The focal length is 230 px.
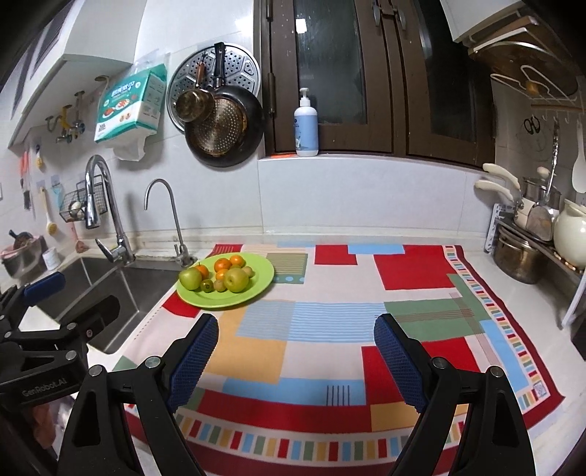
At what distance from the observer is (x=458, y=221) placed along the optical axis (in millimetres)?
549

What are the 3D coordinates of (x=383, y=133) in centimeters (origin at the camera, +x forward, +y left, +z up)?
(53.8, -24.6, 33.2)

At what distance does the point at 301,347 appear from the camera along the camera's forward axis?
0.317 metres

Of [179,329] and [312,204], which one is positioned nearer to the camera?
[179,329]

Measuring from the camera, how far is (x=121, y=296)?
466 mm

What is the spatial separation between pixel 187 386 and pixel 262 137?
2.060 ft

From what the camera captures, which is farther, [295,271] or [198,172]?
[198,172]

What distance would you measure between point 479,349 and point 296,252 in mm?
480

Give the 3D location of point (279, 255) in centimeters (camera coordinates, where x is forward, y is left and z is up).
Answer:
(58.6, 4.2, -1.0)

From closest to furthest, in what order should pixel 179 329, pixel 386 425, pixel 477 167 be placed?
pixel 386 425 < pixel 179 329 < pixel 477 167

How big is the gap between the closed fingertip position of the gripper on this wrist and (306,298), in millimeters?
304

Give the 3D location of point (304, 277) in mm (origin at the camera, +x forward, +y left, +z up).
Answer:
(495, -18, -56)

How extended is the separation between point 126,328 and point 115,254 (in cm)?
34.5

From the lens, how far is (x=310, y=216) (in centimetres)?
60.5

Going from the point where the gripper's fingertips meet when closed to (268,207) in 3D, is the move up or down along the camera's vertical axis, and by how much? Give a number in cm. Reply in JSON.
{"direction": "up", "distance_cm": 15.8}

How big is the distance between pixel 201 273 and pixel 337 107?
56.1cm

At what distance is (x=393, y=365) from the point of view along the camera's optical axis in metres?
0.085

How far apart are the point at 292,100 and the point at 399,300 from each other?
570mm

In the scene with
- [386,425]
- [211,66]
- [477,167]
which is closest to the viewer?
[386,425]

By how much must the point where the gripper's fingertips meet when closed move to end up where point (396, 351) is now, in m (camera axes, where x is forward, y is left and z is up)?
(-0.046, -0.042, -0.006)

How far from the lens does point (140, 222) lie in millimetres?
674

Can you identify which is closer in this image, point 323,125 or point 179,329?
point 179,329

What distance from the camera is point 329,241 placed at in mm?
606

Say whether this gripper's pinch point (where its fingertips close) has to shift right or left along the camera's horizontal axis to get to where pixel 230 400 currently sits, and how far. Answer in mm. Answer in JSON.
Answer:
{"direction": "left", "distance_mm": 84}

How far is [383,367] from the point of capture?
0.881 ft

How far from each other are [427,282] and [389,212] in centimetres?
22.1

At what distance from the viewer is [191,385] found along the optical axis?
7.4cm
